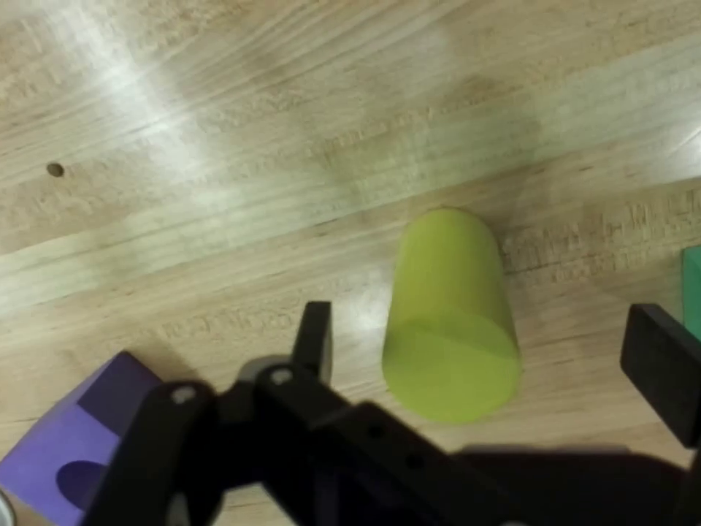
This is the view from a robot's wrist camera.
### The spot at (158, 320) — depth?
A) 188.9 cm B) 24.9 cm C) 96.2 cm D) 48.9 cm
B

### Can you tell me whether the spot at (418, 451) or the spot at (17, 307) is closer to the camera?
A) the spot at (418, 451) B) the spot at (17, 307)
A

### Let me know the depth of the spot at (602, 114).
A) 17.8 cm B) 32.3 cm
A

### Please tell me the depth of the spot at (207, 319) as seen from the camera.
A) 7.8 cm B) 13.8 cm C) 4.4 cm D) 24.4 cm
D

